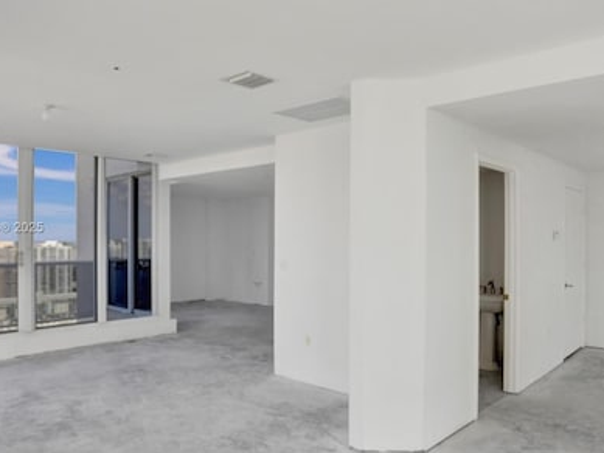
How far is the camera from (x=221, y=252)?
11603 mm

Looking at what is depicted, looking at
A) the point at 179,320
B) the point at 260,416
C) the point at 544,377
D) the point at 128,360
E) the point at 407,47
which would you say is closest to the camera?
the point at 407,47

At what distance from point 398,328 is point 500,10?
204cm

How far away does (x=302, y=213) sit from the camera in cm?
522

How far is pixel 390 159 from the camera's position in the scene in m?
3.48

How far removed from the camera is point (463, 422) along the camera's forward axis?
150 inches

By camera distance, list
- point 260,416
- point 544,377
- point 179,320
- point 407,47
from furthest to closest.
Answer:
point 179,320, point 544,377, point 260,416, point 407,47

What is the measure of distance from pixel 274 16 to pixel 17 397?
4.14 metres

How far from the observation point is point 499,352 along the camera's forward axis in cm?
555

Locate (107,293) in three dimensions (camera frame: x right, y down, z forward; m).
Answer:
(-2.71, 0.95, 7.49)

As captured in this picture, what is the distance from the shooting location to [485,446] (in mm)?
3446

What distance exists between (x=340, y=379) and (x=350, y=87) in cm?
268

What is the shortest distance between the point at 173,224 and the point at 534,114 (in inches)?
340

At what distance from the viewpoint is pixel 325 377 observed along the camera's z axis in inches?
194

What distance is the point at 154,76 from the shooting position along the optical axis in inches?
142

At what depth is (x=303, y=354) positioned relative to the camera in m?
5.15

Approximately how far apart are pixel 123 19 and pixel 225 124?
2420mm

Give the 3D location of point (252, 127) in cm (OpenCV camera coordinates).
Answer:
(-48, -97, 514)

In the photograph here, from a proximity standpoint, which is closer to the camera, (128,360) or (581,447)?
(581,447)

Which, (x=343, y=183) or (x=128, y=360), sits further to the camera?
(x=128, y=360)

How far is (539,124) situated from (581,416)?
2347 millimetres

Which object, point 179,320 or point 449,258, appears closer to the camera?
point 449,258

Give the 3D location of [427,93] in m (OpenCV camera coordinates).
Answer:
(0.85, -0.89, 3.41)
